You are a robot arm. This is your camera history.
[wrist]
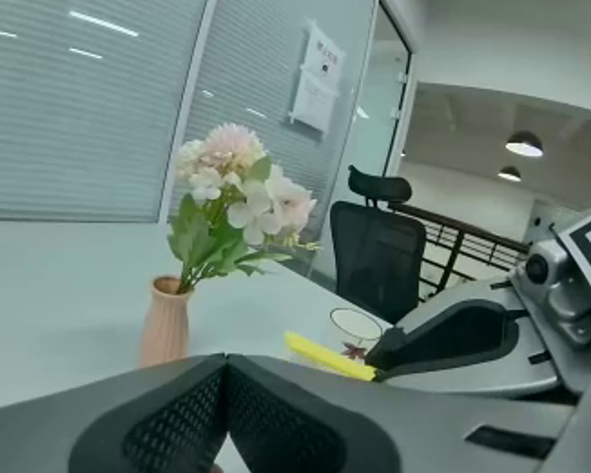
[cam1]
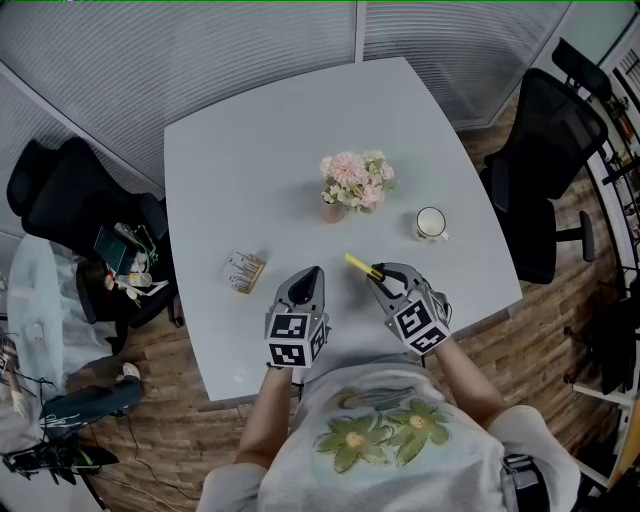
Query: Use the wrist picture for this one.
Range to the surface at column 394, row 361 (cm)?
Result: 17.7 cm
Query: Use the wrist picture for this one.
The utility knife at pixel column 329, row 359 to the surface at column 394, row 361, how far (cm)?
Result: 4.8 cm
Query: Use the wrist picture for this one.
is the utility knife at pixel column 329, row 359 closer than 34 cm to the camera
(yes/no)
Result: yes
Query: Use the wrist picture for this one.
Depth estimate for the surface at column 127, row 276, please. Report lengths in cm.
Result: 47.2 cm
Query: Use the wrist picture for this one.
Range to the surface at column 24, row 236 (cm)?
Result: 43.3 cm
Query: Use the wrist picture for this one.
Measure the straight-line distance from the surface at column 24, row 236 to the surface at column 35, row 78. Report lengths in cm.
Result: 39.8 cm
